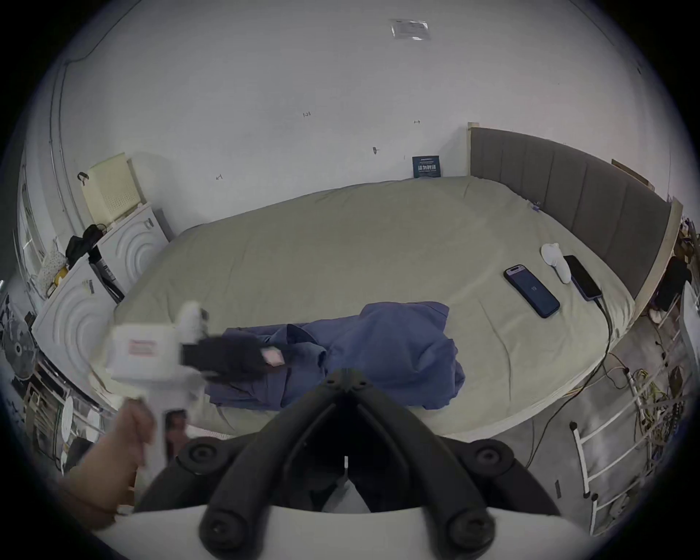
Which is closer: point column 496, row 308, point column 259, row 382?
Should be point column 259, row 382.
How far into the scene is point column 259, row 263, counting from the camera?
Around 58.1 cm.
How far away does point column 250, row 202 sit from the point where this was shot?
Around 116.7 cm.
